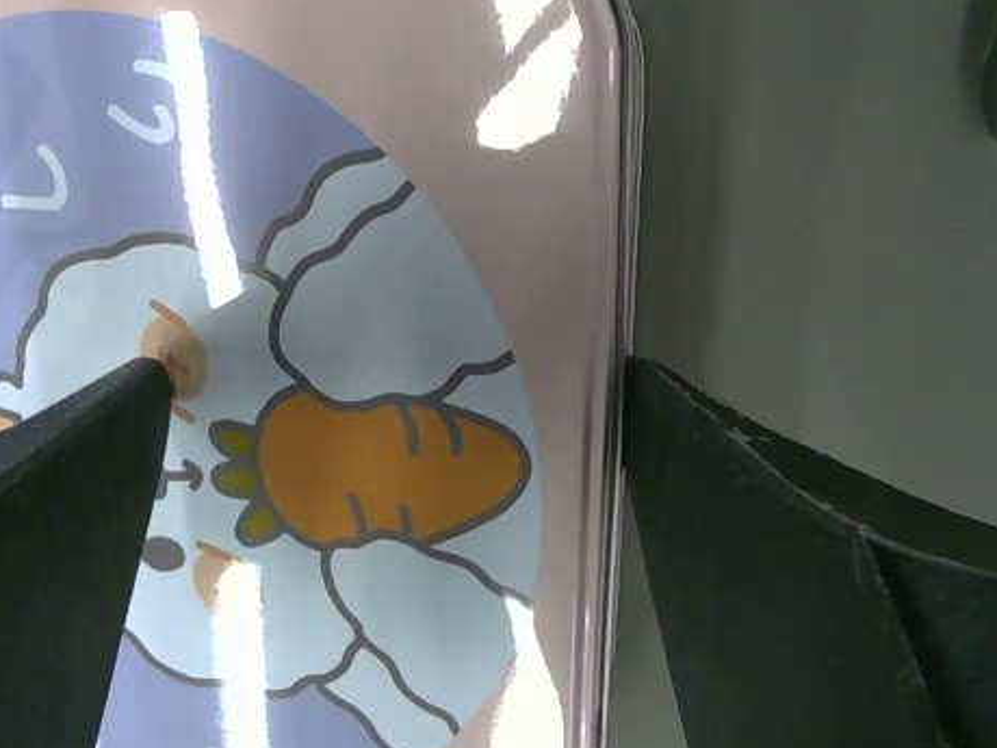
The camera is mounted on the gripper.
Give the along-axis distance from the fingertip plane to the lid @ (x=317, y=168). 2.2 cm
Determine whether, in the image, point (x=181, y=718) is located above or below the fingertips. below
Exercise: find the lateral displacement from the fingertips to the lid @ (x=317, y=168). 1.2 cm left
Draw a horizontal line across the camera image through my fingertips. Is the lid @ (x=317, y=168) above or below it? above
